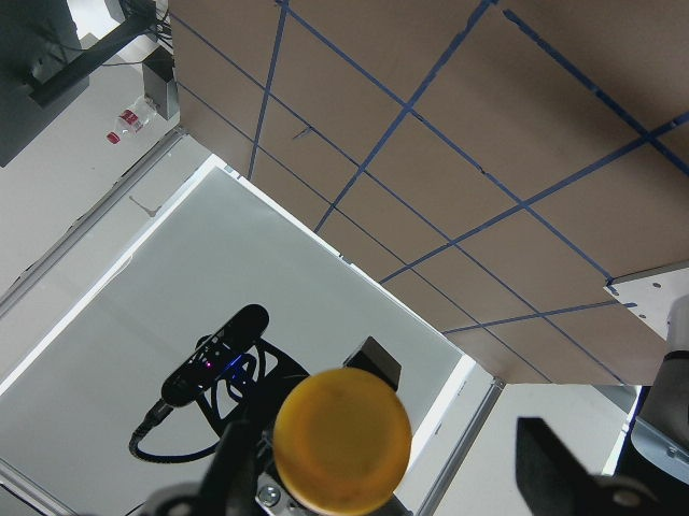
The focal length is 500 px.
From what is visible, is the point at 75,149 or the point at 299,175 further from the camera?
the point at 75,149

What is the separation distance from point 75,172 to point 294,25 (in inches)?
82.55

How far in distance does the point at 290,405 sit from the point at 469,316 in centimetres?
113.6

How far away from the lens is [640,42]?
0.49m

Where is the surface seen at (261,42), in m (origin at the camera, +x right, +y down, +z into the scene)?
(-0.148, -0.372, 0.862)

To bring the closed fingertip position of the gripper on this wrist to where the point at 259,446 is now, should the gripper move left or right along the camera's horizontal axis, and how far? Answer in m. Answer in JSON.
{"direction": "left", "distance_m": 0.062}

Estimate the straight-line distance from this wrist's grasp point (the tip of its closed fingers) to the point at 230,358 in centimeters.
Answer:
20.1

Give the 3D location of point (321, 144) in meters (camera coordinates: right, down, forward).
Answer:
(-0.052, -0.231, 1.018)

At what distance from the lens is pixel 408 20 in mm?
638

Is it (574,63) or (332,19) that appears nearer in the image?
(574,63)

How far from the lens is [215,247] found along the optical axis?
2.52 metres

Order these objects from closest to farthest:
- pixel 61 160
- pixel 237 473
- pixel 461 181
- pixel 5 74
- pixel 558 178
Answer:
pixel 237 473 → pixel 558 178 → pixel 461 181 → pixel 5 74 → pixel 61 160

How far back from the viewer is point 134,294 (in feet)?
7.83

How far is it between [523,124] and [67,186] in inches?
94.06

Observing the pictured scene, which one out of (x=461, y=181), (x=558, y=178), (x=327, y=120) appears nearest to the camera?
(x=558, y=178)

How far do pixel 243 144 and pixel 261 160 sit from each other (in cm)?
5.7

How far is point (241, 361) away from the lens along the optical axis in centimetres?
34.0

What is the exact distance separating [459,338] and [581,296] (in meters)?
0.57

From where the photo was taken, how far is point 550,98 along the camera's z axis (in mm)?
606

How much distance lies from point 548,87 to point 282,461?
561 millimetres

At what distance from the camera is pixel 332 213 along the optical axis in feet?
4.13

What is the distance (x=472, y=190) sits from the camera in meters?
0.85

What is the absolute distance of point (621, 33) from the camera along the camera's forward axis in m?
0.49

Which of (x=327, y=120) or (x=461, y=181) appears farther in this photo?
(x=327, y=120)

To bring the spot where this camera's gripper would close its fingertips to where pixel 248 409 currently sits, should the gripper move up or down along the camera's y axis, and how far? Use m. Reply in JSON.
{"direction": "down", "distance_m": 0.039}

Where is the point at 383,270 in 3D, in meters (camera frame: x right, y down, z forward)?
(0.101, 0.034, 1.365)

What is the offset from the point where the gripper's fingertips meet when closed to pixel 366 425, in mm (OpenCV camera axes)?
(-4, 6, 30)
